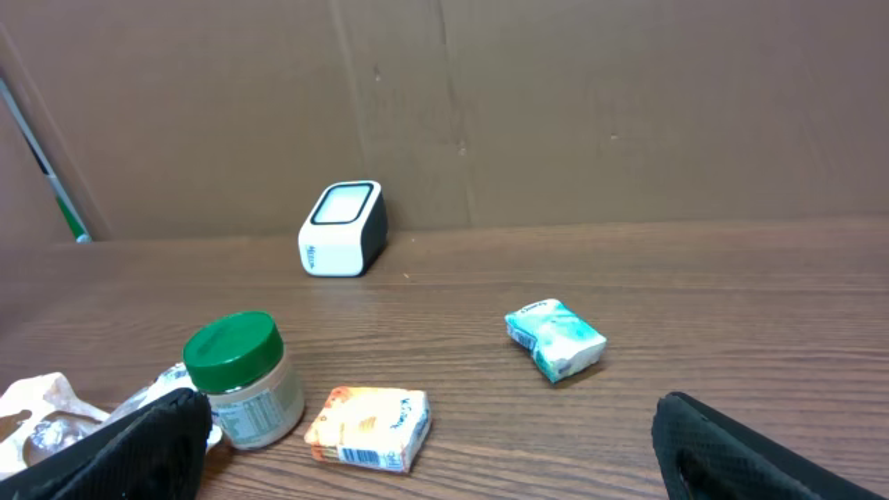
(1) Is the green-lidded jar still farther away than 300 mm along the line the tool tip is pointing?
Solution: no
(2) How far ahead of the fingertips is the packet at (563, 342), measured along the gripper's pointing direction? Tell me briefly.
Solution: Roughly 214 mm ahead of the tips.
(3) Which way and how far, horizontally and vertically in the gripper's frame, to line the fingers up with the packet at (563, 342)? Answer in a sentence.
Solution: It's 93 mm right and 138 mm down.
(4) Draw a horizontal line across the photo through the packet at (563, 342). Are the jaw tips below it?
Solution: Yes.
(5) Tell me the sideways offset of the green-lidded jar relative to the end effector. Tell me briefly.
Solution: 139 mm left, roughly.
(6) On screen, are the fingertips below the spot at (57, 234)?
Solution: Yes.
